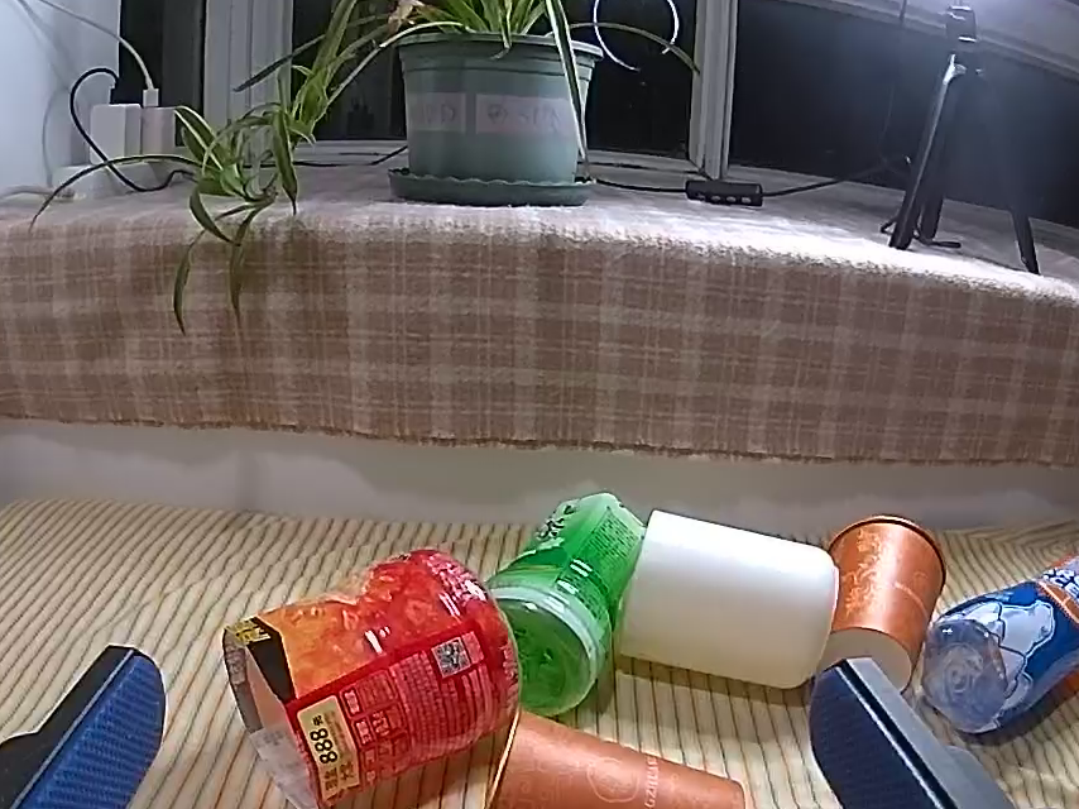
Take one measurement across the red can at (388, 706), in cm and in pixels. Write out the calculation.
Physical size ≈ 7.3 cm
Edge pixels: (339, 591), (416, 769)
Size in pixels = sqrt((416 - 339)^2 + (769 - 591)^2) = 194 px
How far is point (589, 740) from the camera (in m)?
0.243
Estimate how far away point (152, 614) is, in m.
0.391
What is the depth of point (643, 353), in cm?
44.7
